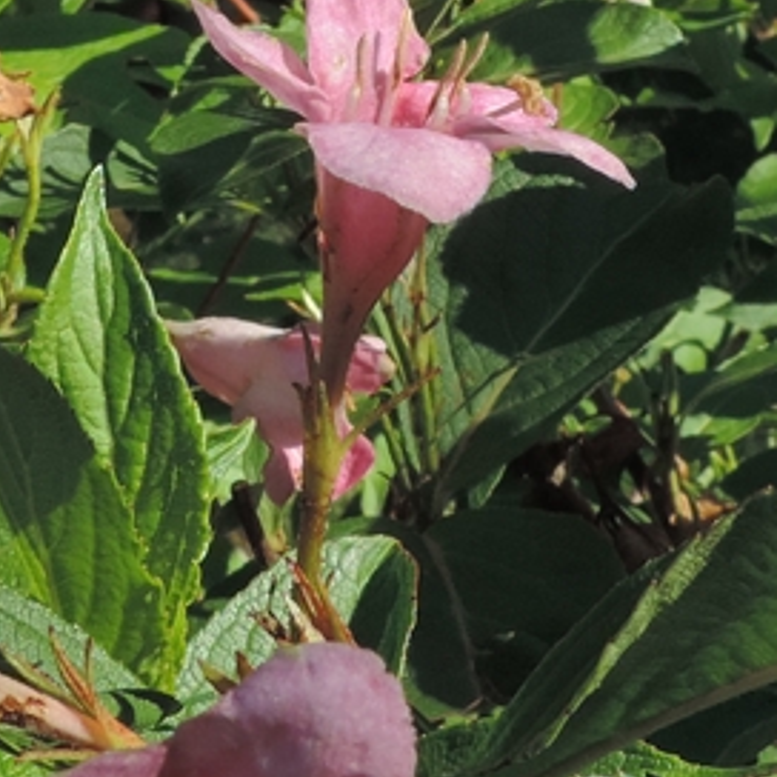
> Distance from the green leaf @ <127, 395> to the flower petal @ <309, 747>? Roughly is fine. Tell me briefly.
The flower petal @ <309, 747> and the green leaf @ <127, 395> sit about 5 cm from each other.
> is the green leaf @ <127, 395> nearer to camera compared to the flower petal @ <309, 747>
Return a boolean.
False
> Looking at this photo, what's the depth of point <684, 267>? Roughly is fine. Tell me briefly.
Seen from the camera, point <684, 267> lies at a depth of 25 cm.
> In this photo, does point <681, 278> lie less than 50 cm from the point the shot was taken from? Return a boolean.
True
